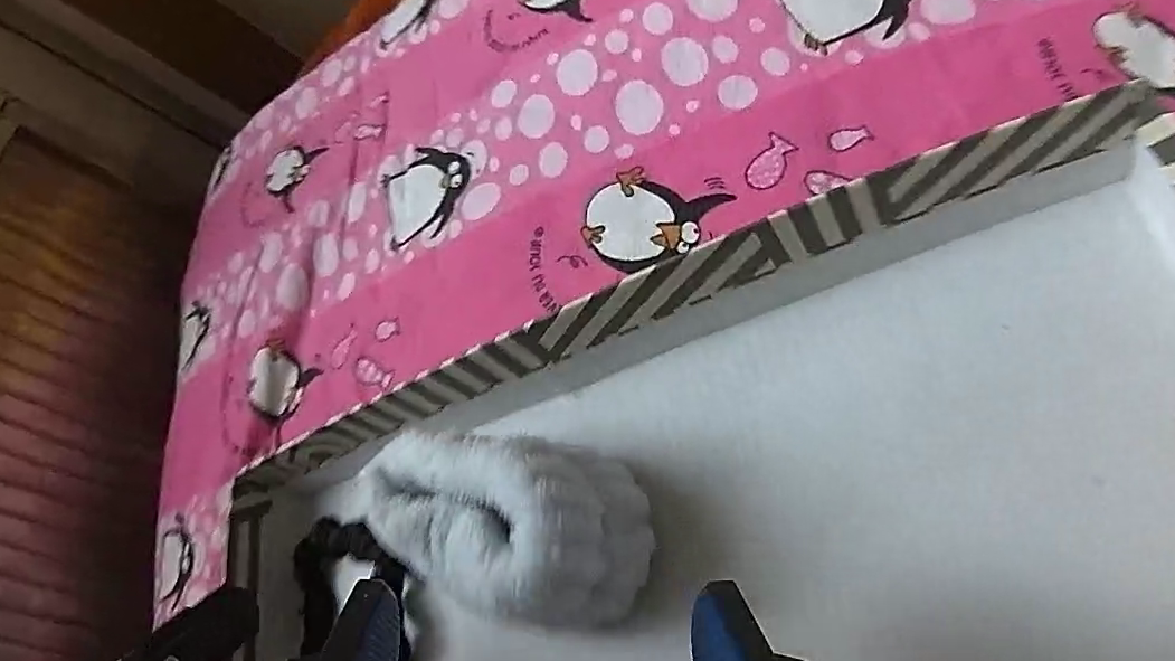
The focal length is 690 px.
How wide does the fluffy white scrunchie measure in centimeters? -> I'd estimate 4.3 cm.
